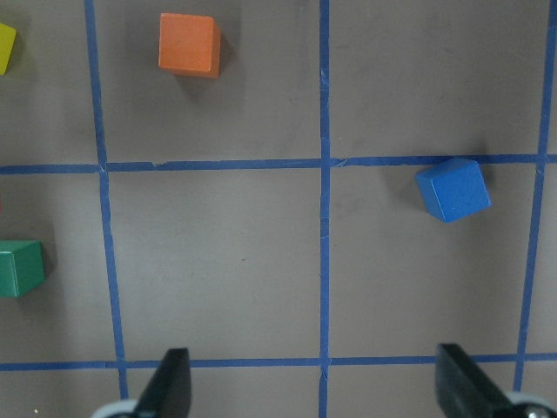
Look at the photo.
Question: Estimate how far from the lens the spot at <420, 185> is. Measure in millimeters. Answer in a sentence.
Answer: Along the camera's viewing axis, the spot at <420, 185> is 437 mm out.

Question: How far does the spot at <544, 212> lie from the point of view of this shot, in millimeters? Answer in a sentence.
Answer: From the lens, the spot at <544, 212> is about 451 mm away.

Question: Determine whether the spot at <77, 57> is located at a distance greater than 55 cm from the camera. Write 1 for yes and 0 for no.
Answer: 0

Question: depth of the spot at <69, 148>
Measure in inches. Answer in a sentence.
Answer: The distance between the lens and the spot at <69, 148> is 17.3 in.

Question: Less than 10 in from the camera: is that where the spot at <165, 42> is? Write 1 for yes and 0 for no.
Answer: 0

